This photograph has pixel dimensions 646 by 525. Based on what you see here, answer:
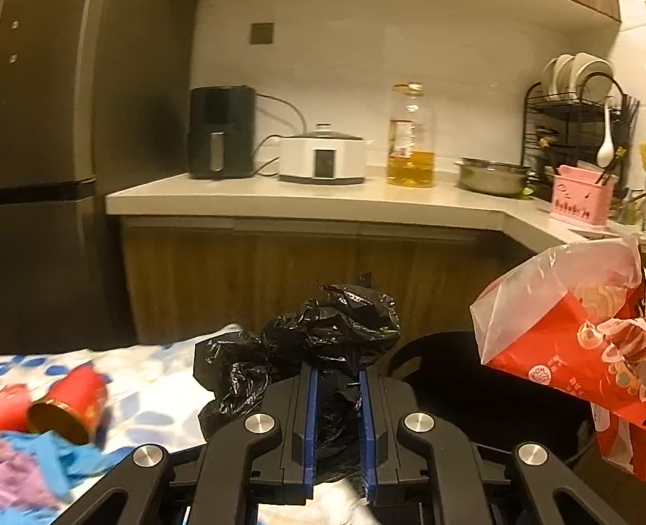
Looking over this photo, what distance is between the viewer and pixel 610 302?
3.80 inches

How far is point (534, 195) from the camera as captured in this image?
1226 millimetres

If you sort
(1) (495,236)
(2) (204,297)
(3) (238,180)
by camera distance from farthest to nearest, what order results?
(3) (238,180) → (2) (204,297) → (1) (495,236)

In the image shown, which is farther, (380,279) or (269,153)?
(269,153)

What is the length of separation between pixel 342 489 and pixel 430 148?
1053 millimetres

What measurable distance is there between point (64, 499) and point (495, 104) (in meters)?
1.573

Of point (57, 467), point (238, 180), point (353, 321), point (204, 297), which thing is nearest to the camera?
point (353, 321)

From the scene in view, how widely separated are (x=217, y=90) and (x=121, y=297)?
0.686 meters

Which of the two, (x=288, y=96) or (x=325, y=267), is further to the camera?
(x=288, y=96)

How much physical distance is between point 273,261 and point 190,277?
0.220 meters

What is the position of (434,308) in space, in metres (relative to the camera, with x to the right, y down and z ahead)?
(0.280, 0.117, 0.893)

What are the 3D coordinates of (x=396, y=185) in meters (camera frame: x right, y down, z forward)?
(0.226, -0.238, 1.107)

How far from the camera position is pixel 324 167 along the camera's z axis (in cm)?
101.1

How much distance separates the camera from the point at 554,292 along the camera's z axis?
0.326 ft

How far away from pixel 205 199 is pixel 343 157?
41.8cm

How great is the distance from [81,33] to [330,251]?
0.795 meters

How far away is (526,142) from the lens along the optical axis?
1.248 m

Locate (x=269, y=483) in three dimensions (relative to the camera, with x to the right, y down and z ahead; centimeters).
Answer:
(-1.1, 4.3, 6.2)

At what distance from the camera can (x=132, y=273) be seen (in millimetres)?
889

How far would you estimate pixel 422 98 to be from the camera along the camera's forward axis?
1.056m

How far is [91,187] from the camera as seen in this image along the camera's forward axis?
2.428 feet

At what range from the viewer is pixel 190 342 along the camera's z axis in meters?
0.511

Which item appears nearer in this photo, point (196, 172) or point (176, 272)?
point (176, 272)
